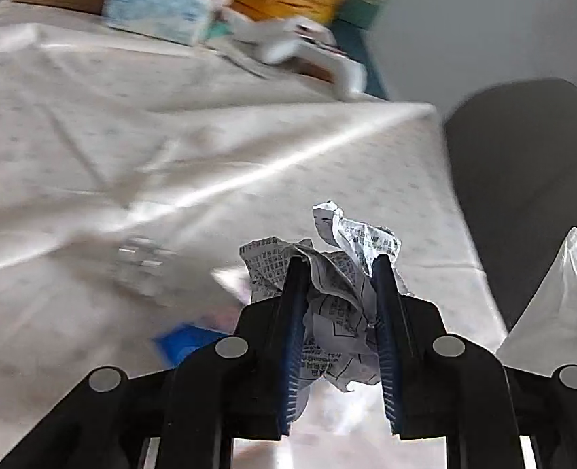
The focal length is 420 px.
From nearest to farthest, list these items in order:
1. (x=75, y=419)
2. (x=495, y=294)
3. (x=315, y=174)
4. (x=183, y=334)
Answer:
1. (x=75, y=419)
2. (x=183, y=334)
3. (x=315, y=174)
4. (x=495, y=294)

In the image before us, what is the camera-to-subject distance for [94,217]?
26.8 centimetres

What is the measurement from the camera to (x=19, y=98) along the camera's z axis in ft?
1.077

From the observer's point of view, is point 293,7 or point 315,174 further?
point 293,7

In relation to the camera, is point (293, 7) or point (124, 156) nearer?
point (124, 156)

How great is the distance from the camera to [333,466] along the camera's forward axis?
0.217 meters

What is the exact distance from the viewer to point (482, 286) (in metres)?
0.368

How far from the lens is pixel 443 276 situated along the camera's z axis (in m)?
0.361

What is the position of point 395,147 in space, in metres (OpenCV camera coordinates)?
(0.132, -0.107, 0.500)

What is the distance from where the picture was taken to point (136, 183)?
0.309 meters

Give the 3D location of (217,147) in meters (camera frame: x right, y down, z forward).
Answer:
(-0.065, -0.077, 0.372)

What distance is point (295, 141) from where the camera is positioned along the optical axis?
1.322ft

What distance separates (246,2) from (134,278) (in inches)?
25.85

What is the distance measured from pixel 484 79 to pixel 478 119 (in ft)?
1.284

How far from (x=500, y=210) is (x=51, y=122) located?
2.319 feet

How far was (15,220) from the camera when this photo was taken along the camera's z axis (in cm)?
24.2

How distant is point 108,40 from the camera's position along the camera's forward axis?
16.89 inches

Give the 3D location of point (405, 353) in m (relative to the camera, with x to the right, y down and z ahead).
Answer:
(0.022, 0.024, 0.078)

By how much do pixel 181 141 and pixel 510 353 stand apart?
1.026 feet

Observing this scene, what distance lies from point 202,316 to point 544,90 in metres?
0.748

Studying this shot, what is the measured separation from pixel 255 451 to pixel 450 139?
2.403 ft

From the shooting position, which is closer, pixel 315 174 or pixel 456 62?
pixel 315 174

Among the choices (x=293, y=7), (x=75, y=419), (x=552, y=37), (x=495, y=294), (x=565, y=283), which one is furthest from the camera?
(x=552, y=37)
